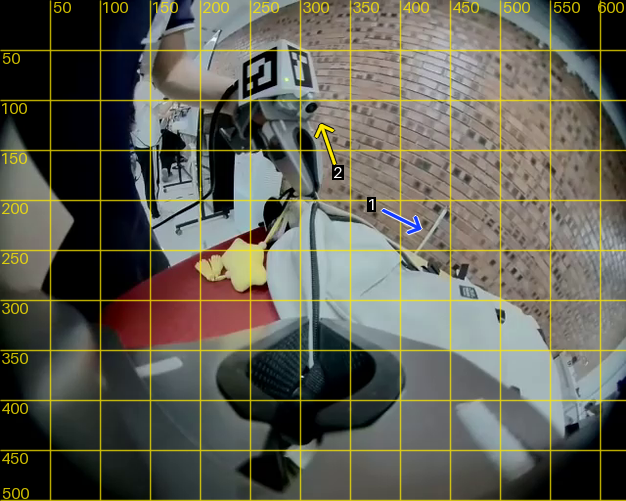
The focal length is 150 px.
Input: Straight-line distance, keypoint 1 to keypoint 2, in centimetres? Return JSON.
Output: {"value_cm": 96.1}
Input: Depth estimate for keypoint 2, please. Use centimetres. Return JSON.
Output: {"value_cm": 87.5}
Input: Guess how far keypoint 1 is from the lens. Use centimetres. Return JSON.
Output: {"value_cm": 81.7}
